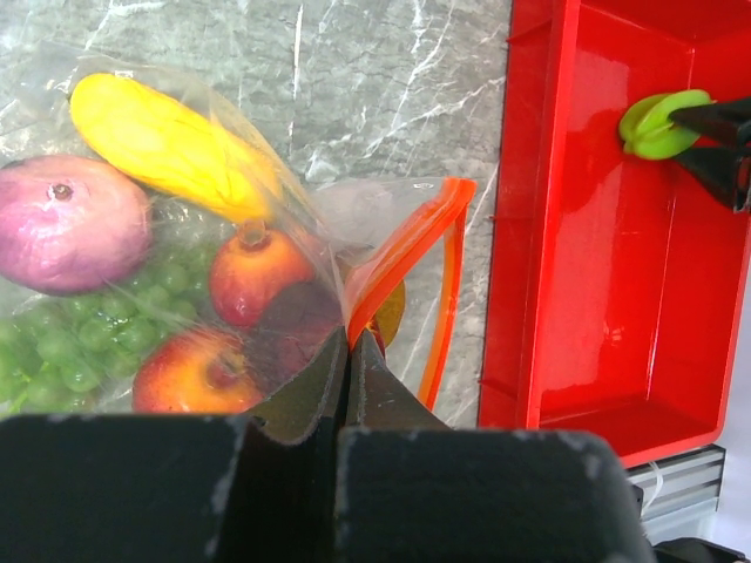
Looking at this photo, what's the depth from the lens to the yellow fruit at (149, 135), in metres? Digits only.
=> 0.233
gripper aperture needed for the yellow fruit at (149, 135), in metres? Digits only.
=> 0.045
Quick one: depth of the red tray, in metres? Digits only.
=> 0.485
